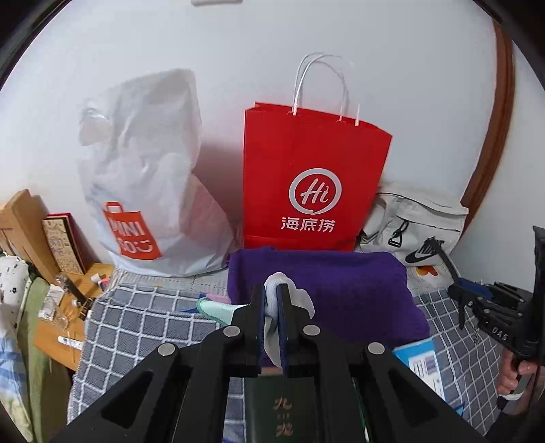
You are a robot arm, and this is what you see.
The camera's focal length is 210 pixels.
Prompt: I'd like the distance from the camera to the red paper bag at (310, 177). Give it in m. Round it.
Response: 0.30

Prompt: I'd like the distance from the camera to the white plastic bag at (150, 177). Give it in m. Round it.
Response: 0.21

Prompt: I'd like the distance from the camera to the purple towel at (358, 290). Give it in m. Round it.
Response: 0.38

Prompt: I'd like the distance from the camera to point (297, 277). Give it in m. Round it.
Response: 0.38

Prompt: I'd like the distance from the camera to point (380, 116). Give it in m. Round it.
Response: 0.34

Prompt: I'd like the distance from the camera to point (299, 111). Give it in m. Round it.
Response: 0.33

